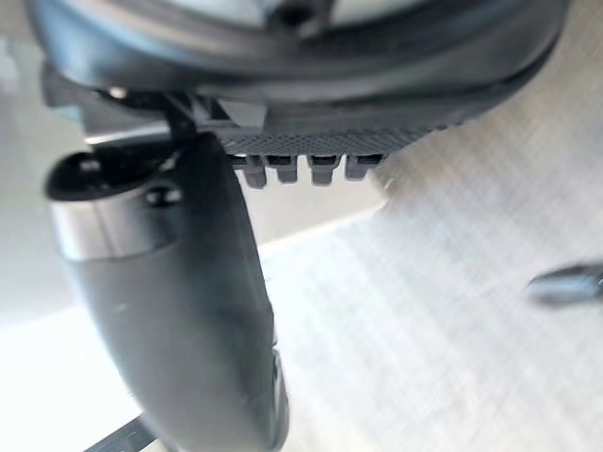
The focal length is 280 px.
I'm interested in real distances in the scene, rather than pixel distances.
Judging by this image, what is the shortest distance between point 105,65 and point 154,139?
1.4 cm

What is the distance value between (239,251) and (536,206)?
1.968ft

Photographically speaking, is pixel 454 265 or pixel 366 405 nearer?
pixel 454 265

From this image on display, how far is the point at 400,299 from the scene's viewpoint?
67.9 centimetres

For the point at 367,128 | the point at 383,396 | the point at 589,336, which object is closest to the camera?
the point at 367,128

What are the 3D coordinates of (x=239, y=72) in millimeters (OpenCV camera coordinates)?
(-12, -28, 50)

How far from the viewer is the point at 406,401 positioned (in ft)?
2.359

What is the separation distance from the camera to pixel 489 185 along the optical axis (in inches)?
20.82

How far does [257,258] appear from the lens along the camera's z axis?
73 millimetres

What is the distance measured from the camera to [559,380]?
51.7 cm

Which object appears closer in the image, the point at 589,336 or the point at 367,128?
the point at 367,128

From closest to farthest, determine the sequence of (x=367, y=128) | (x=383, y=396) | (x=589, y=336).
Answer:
(x=367, y=128) → (x=589, y=336) → (x=383, y=396)

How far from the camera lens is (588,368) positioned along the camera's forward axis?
48.7cm

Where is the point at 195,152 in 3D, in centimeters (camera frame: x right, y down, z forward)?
(-2.2, -1.6, 5.6)

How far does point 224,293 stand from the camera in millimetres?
60

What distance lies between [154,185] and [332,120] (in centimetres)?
4.1

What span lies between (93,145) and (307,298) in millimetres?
833

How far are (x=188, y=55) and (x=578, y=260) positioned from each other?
64.3cm

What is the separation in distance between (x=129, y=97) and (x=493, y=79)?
72 mm

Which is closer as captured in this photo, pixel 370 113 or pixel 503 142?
pixel 370 113

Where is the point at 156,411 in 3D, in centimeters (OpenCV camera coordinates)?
(-3.2, 3.9, 6.1)

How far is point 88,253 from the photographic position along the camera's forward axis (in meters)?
0.048

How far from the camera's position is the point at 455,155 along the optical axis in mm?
552
